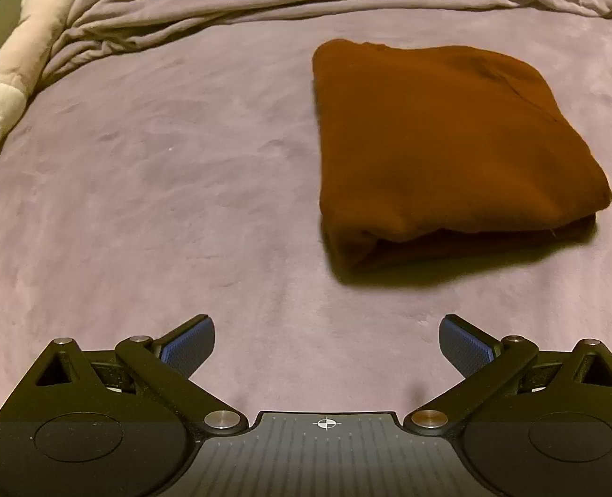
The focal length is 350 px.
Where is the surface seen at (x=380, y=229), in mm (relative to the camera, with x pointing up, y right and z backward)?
(11, 43, -203)

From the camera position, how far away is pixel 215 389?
0.215 metres

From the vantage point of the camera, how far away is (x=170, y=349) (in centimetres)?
10.3

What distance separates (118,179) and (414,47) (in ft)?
1.290

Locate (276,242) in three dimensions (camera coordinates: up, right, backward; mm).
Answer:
(5, -23, -269)

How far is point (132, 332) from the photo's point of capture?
24.6cm

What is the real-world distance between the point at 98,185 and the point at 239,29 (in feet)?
1.129

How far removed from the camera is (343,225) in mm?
214

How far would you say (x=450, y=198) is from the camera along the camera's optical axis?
0.196 meters

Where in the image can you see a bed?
(184, 204)

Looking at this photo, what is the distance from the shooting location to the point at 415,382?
19.7cm

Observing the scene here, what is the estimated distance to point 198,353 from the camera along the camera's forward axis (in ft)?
0.410

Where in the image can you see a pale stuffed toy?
(19,63)

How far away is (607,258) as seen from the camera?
0.668ft

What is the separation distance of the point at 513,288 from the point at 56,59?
919 mm

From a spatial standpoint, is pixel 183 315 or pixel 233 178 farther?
pixel 233 178

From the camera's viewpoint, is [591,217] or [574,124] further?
[574,124]

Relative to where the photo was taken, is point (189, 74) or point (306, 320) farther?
point (189, 74)

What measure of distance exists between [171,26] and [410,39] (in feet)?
1.395
